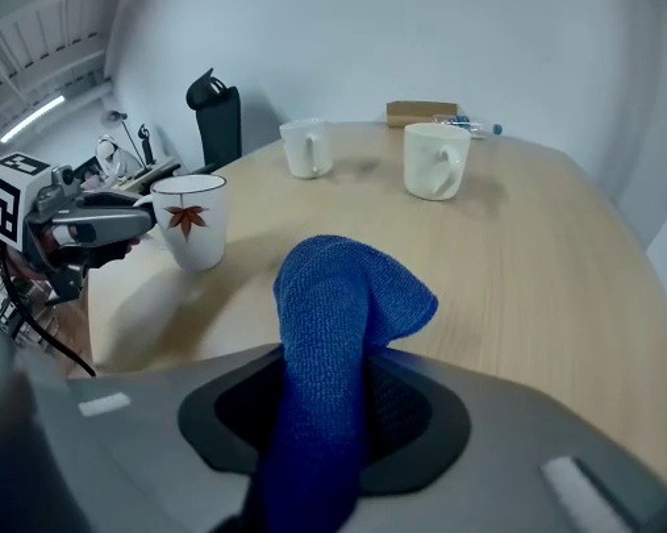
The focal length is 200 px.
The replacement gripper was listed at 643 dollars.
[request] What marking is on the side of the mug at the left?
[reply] A red leaf
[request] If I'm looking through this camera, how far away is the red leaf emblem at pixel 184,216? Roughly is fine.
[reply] 16cm
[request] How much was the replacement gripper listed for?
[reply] The replacement gripper was listed at 643 dollars.
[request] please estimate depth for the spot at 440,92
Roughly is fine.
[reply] 49cm
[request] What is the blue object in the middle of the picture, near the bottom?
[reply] A blue cloth
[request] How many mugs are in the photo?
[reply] Three mugs
